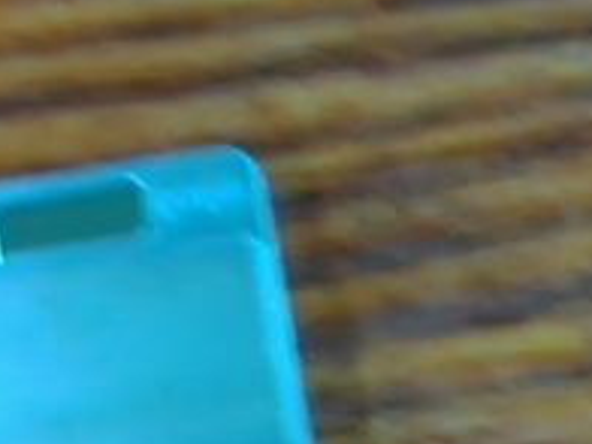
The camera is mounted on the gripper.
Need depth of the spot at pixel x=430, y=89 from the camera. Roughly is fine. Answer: 15 in
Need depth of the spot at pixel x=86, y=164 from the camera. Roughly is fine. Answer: 16 in
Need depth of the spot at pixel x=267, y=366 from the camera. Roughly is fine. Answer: 15 in
